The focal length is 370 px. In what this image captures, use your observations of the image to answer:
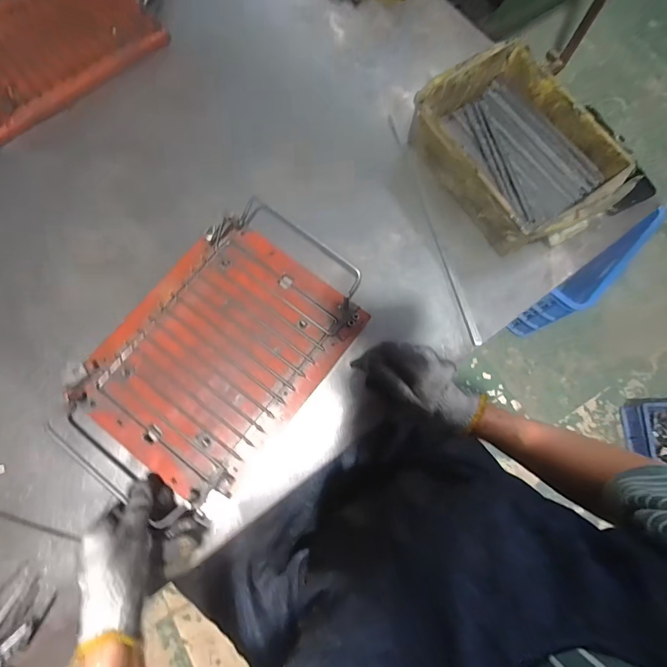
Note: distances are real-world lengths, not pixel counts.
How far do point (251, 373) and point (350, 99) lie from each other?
1.434ft

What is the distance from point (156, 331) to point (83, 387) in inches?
4.09

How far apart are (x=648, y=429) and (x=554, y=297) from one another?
19.44 inches

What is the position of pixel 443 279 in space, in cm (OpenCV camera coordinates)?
(14.6, -7.2, 49.9)

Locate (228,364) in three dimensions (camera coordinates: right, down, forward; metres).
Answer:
(-0.128, 0.038, 0.458)

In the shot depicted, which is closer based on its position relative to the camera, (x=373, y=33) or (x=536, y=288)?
(x=536, y=288)

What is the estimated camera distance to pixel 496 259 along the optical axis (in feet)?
1.654

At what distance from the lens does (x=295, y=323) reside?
0.472 meters

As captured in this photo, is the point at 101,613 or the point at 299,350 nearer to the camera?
the point at 101,613

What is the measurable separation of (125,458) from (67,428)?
0.080 metres

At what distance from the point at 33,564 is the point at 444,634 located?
452 mm

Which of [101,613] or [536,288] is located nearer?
[101,613]

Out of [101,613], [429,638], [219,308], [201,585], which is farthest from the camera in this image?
[201,585]

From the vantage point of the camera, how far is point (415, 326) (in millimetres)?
488

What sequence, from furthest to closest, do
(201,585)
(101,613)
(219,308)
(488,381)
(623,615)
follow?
(488,381) > (201,585) > (219,308) > (101,613) > (623,615)

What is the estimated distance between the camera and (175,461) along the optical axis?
43.1 cm

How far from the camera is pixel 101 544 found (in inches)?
13.36

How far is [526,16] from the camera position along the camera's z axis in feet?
5.208

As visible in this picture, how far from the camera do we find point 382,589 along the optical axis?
11.14 inches

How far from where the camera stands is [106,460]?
0.449m

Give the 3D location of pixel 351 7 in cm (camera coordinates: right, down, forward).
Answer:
(2.9, -53.6, 61.6)

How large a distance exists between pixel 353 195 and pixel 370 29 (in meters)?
0.307

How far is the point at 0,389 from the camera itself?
0.461 m
